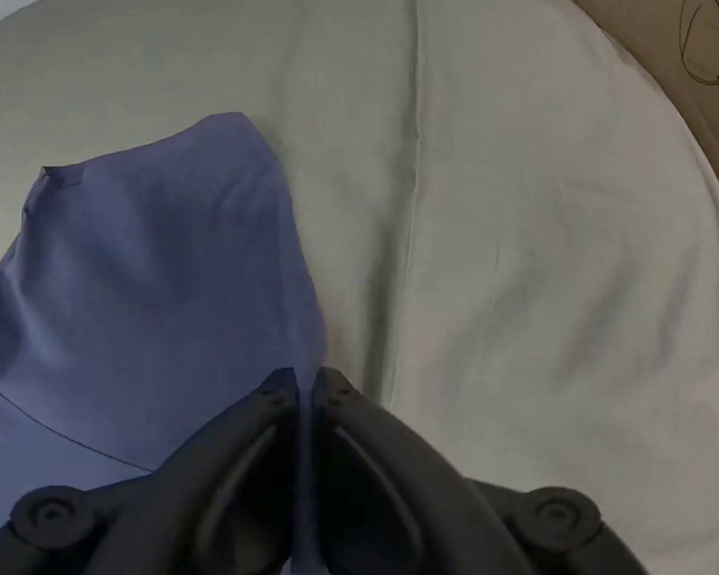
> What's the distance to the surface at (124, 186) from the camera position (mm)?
160 millimetres
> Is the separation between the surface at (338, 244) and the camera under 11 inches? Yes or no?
yes
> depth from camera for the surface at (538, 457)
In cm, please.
13.5 centimetres
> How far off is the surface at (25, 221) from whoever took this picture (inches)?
5.8 inches
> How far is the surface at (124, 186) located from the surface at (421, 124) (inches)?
7.2 inches
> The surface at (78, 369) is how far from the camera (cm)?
12.8 centimetres
